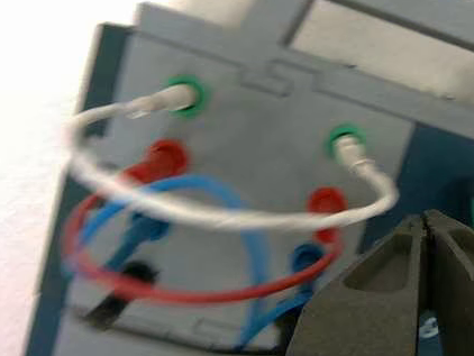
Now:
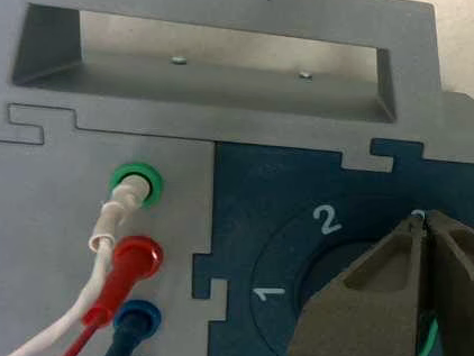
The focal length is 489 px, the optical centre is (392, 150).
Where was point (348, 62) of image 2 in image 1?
[473, 96]
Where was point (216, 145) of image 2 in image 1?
[414, 124]
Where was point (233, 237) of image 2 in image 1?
[404, 206]
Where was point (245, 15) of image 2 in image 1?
[466, 28]
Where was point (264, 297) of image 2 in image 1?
hidden
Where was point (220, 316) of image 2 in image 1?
hidden
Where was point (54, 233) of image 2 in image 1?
[269, 171]
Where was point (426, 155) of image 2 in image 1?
out of view
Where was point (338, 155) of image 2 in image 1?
out of view
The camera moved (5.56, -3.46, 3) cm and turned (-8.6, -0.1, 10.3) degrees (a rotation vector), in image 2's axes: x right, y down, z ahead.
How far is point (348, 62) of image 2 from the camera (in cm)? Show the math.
In image 1: (473, 96)
Lens distortion: small
With the camera's turn undone = (473, 96) rotated by (8.6, 0.1, -10.3) degrees = (458, 6)
Parallax in x = 458 − 348 = 110 px
Pixels from centre = 458 − 392 = 66 px
Depth = (focal length × move right − pixels from centre × move ahead) ÷ parallax = (489 × 5.56 − 66 × 3) ÷ 110 = (2718.84 − 198) ÷ 110 = 2520.84 ÷ 110 = 22.9 cm
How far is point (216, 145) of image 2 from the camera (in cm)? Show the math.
In image 1: (414, 124)
Lens distortion: small
With the camera's turn undone = (414, 124) rotated by (8.6, 0.1, -10.3) degrees = (404, 46)
Parallax in x = 404 − 216 = 188 px
Pixels from centre = 404 − 392 = 12 px
Depth = (focal length × move right − pixels from centre × move ahead) ÷ parallax = (489 × 5.56 − 12 × 3) ÷ 188 = (2718.84 − 36) ÷ 188 = 2682.84 ÷ 188 = 14.3 cm
